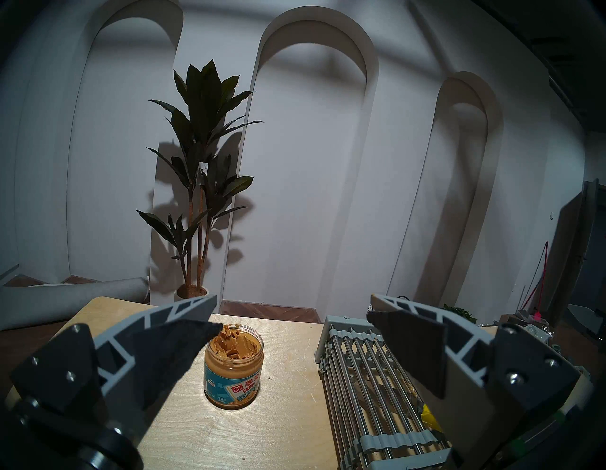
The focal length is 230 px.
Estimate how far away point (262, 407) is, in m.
0.282
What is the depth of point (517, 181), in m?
1.792
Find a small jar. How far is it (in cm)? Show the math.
Position in the image: (230, 379)
Edges: (204, 364), (261, 369)
Size in pixels = √((261 − 204)² + (369 − 364)²) = 57 px
Actual size ≈ 6.9 cm
Distance from the camera = focal length × actual size ÷ size in pixels = 230 × 6.9 ÷ 57 = 27.8 cm
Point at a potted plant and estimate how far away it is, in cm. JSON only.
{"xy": [209, 98], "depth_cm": 104.1}
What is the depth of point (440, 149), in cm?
180.7
